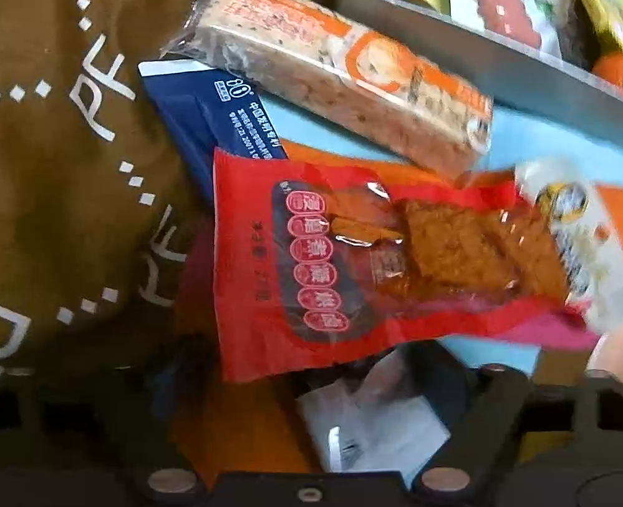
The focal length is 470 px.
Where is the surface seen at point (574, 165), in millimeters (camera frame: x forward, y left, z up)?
(179, -115, 37)

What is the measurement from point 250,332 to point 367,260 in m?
0.046

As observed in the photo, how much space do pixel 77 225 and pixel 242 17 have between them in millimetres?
97

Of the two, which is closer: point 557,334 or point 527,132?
point 557,334

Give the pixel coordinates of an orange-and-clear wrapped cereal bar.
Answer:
[341, 71]

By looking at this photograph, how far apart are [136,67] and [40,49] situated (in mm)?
38

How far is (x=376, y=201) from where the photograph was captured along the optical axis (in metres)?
0.164

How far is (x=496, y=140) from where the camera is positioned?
200 millimetres

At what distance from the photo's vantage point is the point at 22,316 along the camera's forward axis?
112 millimetres

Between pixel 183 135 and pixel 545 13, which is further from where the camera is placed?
pixel 545 13

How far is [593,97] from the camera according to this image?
0.172 m

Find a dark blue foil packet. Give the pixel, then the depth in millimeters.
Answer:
(204, 103), 171 millimeters

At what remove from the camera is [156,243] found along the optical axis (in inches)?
6.17

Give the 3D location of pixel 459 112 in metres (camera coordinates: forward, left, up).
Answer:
(0.177, -0.060, 0.057)

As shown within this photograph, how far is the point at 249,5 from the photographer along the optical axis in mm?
160

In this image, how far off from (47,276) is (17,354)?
26 millimetres

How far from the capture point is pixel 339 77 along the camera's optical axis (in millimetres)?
166

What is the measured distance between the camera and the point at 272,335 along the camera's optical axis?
134mm

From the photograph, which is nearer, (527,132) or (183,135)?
(183,135)
